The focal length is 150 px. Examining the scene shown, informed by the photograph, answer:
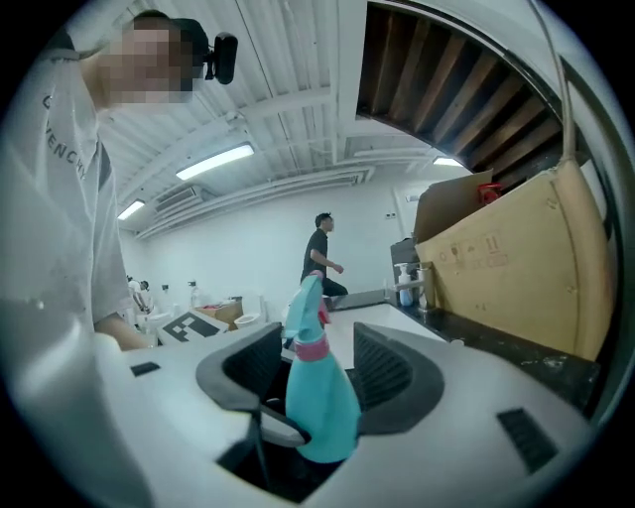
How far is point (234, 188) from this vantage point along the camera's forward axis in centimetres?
265.0

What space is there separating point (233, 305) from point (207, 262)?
119.5 centimetres

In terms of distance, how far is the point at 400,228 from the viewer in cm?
248.0

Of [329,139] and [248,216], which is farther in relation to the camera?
[248,216]

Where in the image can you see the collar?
(313, 347)

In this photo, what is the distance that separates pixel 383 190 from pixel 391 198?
0.211m

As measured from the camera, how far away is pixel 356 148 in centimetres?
204.3

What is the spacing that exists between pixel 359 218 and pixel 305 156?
4.640 feet

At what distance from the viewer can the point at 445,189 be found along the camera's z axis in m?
0.398

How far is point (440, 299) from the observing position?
42.0cm

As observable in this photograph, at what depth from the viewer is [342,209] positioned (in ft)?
8.527

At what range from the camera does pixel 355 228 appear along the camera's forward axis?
8.373 feet

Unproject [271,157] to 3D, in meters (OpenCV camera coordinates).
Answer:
(-0.721, -1.518, 2.104)

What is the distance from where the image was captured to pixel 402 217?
97.24 inches

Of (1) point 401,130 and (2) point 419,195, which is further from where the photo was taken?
(2) point 419,195

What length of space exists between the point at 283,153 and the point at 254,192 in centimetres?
84.9

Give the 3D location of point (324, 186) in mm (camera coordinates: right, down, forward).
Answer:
(149, -1192, 2558)

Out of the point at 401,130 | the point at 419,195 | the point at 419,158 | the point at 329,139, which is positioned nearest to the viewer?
the point at 401,130
